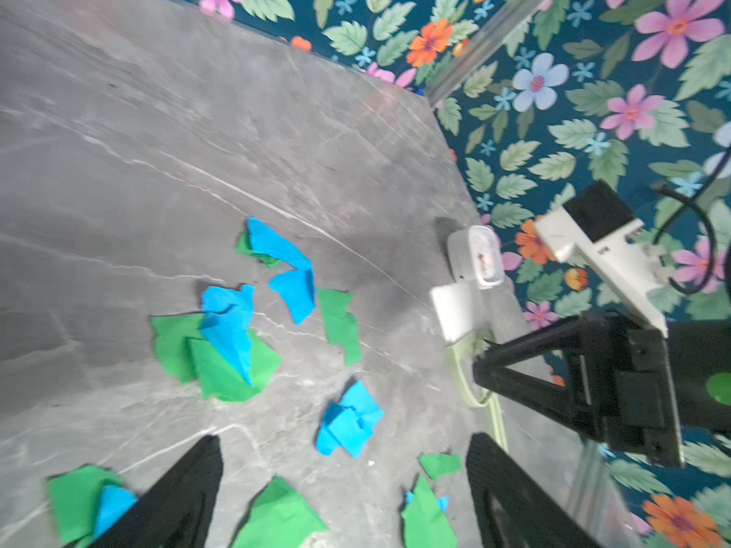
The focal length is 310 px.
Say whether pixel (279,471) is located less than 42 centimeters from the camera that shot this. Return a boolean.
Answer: true
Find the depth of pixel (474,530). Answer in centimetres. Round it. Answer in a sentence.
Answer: It's roughly 33 centimeters from the lens.
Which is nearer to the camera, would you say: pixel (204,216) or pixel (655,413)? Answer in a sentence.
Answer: Pretty sure it's pixel (655,413).
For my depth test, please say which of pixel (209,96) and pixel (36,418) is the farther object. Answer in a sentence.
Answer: I think pixel (209,96).
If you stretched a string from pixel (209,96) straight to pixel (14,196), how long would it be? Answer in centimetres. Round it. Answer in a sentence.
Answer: It comes to 18 centimeters.
